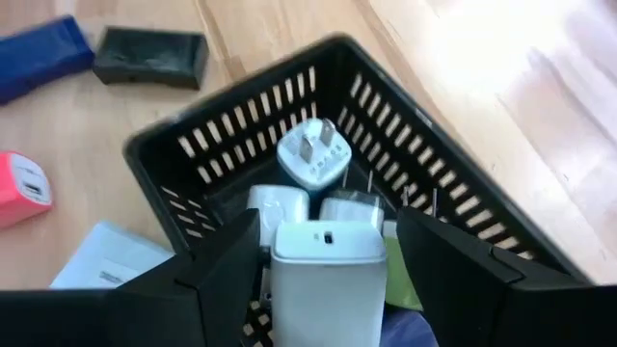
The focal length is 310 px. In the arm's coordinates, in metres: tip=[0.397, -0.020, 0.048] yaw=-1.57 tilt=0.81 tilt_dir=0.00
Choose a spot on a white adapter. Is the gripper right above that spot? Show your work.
White adapter: pixel (313, 149)
Going straight down, the gripper lands at: (338, 226)
Offset right in the picture ≈ -0.008 m
Offset up in the picture ≈ 0.040 m
Picture right, in the arm's axes = (cos(yaw), sin(yaw)) = (cos(-1.57), sin(-1.57)) = (0.001, -1.000)
Picture up, in the arm's axes = (-sin(yaw), cos(yaw)) = (1.000, 0.001)
Move = offset right × picture right + offset up × picture up = -0.008 × (0.001, -1.000) + 0.040 × (1.000, 0.001) = (0.040, 0.008) m
Goal = tip + move = (0.397, -0.020) + (0.040, 0.008) = (0.437, -0.012) m
Length of the move = √(0.040² + 0.008²) = 0.041 m
Lined up (within 0.02 m)? 0.041 ≥ 0.02, so no
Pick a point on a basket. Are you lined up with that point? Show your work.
Basket: pixel (202, 155)
Going straight down, the gripper lands at: (338, 226)
Offset right in the picture ≈ -0.060 m
Offset up in the picture ≈ 0.040 m
Picture right, in the arm's axes = (cos(yaw), sin(yaw)) = (cos(-1.57), sin(-1.57)) = (0.001, -1.000)
Picture up, in the arm's axes = (-sin(yaw), cos(yaw)) = (1.000, 0.001)
Move = offset right × picture right + offset up × picture up = -0.060 × (0.001, -1.000) + 0.040 × (1.000, 0.001) = (0.040, 0.060) m
Goal = tip + move = (0.397, -0.020) + (0.040, 0.060) = (0.437, 0.040) m
Length of the move = √(0.040² + 0.060²) = 0.072 m
Lined up (within 0.02 m)? 0.072 ≥ 0.02, so no
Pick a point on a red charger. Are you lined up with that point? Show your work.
Red charger: pixel (24, 183)
Going straight down, the gripper lands at: (338, 226)
Offset right in the picture ≈ -0.144 m
Offset up in the picture ≈ 0.028 m
Picture right, in the arm's axes = (cos(yaw), sin(yaw)) = (cos(-1.57), sin(-1.57)) = (0.001, -1.000)
Picture up, in the arm's axes = (-sin(yaw), cos(yaw)) = (1.000, 0.001)
Move = offset right × picture right + offset up × picture up = -0.144 × (0.001, -1.000) + 0.028 × (1.000, 0.001) = (0.028, 0.144) m
Goal = tip + move = (0.397, -0.020) + (0.028, 0.144) = (0.425, 0.124) m
Length of the move = √(0.028² + 0.144²) = 0.147 m
Lined up (within 0.02 m)? 0.147 ≥ 0.02, so no
